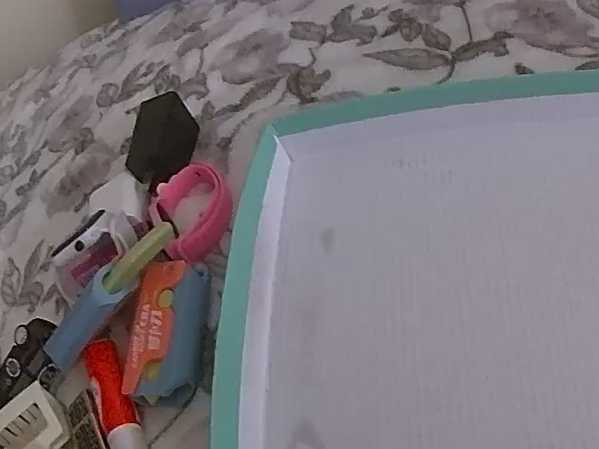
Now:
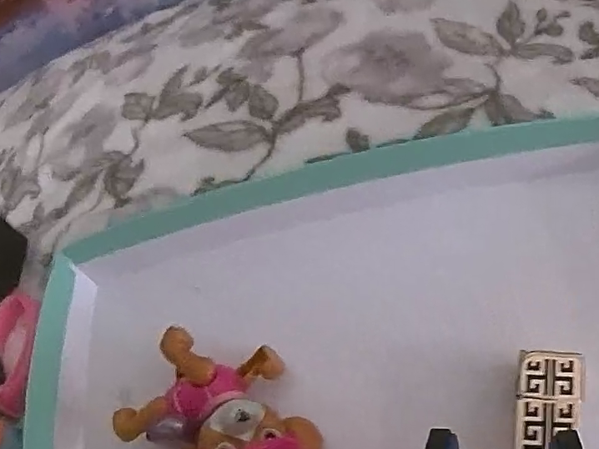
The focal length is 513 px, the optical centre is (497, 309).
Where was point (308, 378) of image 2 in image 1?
[502, 227]
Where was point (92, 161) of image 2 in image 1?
[267, 70]
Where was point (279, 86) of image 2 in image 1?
[449, 27]
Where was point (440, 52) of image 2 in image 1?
[582, 17]
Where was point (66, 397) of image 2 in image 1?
[263, 239]
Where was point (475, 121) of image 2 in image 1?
out of view
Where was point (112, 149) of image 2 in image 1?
[287, 62]
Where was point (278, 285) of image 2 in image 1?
[473, 163]
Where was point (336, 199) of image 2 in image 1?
[522, 106]
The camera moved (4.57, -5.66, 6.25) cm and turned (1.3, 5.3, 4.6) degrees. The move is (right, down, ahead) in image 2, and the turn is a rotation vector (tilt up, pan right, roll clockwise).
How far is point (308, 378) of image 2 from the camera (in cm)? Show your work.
Match in image 1: (502, 227)
Lens distortion: too large to triangulate
Depth by eye ≈ 17.4 cm
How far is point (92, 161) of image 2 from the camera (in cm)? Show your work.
Match in image 1: (267, 70)
Lens distortion: too large to triangulate
Depth by eye ≈ 23.4 cm
